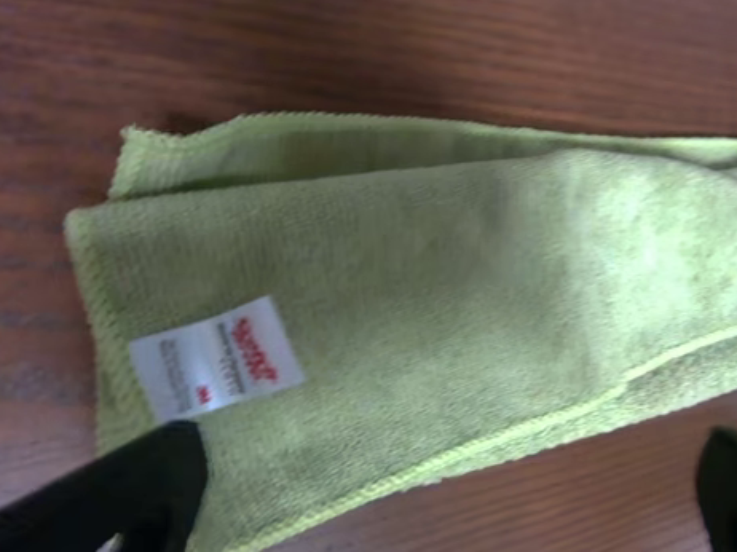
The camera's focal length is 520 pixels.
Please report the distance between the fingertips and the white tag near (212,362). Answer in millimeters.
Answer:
59mm
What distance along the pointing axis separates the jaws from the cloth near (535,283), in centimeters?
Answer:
7.5cm
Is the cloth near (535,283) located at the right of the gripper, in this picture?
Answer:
yes
